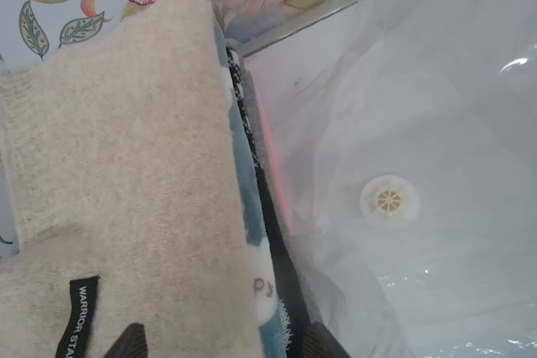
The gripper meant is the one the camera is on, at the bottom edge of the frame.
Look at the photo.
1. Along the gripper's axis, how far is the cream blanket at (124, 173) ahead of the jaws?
12.4 centimeters more.
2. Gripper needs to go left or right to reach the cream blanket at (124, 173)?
That's left.
